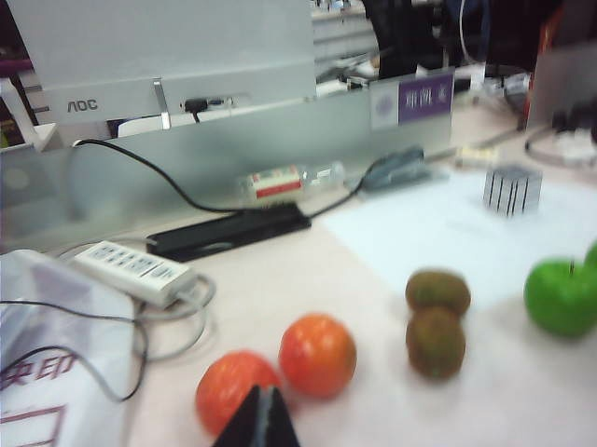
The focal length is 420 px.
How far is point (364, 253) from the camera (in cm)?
62.6
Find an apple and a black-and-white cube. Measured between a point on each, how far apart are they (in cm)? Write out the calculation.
Apple: at (560, 296), depth ~ 42.9 cm
Black-and-white cube: at (512, 189), depth ~ 64.8 cm
Difference in the image plane ~ 13.9 cm
Depth difference = 64.8 - 42.9 = 21.9 cm
Distance = sqrt(difference in the image plane**2 + depth difference**2) = sqrt(13.9**2 + 21.9**2) = 25.9 cm
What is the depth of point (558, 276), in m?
0.443
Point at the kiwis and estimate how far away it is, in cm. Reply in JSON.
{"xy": [436, 342], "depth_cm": 41.1}
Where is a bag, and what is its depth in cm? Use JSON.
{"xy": [47, 354], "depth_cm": 46.0}
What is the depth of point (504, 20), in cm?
103.2
